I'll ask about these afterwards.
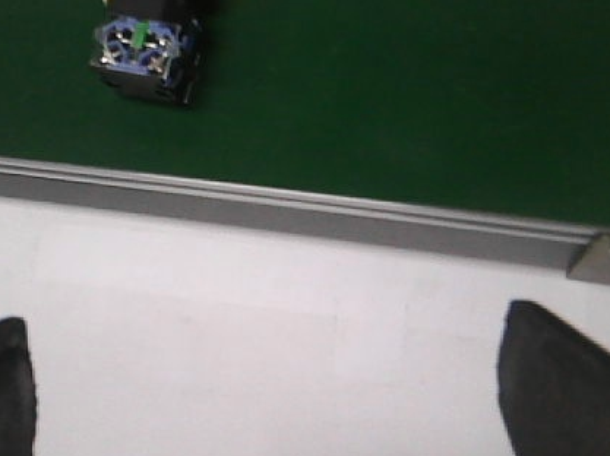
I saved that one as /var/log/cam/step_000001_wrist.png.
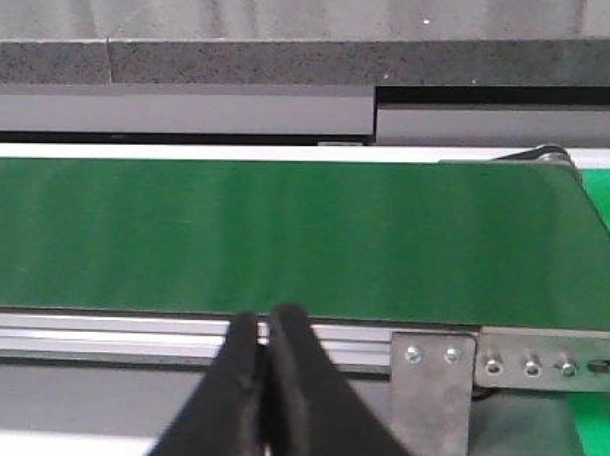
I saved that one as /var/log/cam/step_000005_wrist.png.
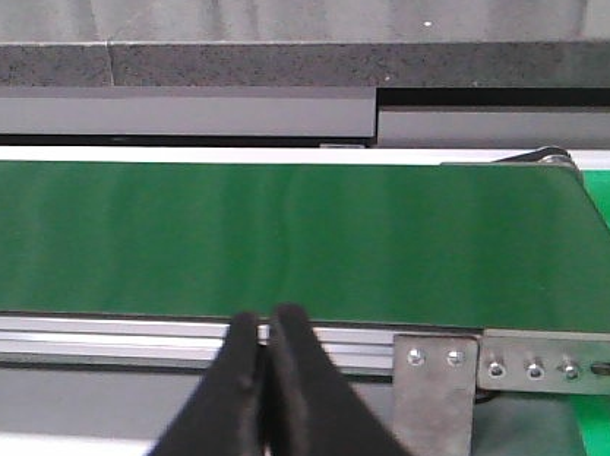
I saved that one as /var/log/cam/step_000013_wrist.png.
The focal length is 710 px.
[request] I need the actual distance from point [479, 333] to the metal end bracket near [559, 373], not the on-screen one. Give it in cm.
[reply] 3.3 centimetres
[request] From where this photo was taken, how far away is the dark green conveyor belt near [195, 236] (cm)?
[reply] 36.4 centimetres
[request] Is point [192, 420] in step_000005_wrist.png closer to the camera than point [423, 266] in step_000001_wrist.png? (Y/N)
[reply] Y
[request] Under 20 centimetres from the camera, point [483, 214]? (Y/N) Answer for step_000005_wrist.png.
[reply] N
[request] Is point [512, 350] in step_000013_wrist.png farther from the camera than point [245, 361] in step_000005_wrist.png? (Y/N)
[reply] Y
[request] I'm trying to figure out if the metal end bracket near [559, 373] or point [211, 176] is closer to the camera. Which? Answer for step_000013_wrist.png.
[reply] the metal end bracket near [559, 373]
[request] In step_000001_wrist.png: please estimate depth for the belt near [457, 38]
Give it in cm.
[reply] 27.8 centimetres
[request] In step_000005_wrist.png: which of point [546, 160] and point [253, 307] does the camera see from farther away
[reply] point [546, 160]
